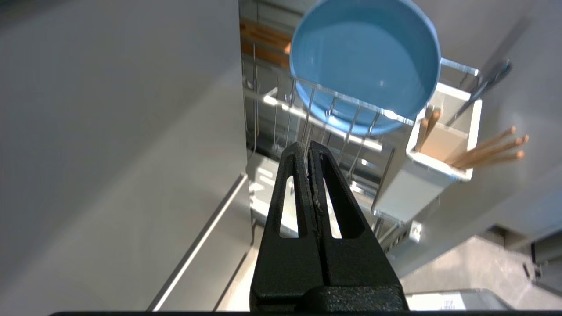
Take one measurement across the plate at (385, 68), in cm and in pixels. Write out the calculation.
Real size: about 20.6 cm
Endpoints: (290, 68), (440, 68)
Size in the image = 440 - 290 = 150 px
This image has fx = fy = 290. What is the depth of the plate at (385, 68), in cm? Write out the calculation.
Depth = focal length * real size / size in the image = 290 * 20.6 / 150 = 39.8 cm
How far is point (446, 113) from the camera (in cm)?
42.0
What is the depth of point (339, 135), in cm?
48.6
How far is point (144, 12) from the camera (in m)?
0.19
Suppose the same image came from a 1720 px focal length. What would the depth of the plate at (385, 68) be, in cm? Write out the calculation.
Depth = focal length * real size / size in the image = 1720 * 20.6 / 150 = 236.2 cm
